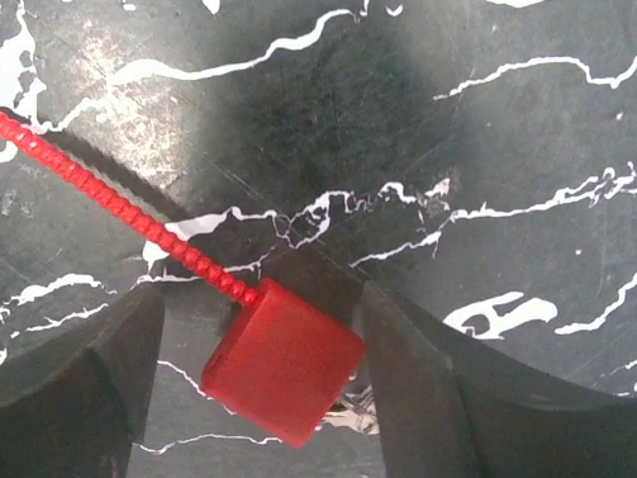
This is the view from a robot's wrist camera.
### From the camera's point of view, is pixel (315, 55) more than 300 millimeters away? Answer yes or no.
No.

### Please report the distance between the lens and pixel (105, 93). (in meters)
I'd say 0.133 meters.

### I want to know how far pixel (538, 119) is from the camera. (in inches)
Approximately 5.4 inches.

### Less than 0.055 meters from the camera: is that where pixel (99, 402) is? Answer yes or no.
No.

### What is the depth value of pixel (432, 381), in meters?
0.087 meters.

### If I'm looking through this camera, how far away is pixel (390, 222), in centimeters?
Approximately 14.7 centimeters.

